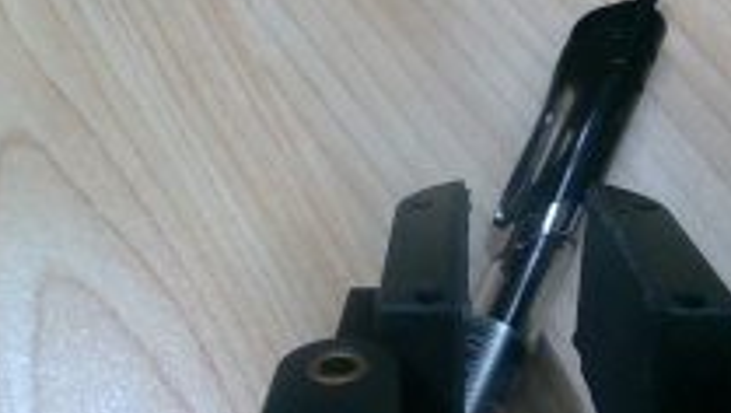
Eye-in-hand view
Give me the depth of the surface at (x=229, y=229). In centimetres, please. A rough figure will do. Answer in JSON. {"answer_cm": 13}
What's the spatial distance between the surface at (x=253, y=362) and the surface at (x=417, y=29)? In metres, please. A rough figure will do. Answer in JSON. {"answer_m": 0.07}
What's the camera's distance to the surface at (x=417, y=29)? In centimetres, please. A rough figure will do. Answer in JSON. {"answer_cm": 15}
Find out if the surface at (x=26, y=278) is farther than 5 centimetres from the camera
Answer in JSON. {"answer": true}
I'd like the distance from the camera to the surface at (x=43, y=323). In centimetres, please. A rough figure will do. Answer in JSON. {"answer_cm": 12}
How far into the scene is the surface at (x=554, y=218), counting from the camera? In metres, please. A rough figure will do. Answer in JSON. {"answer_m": 0.10}
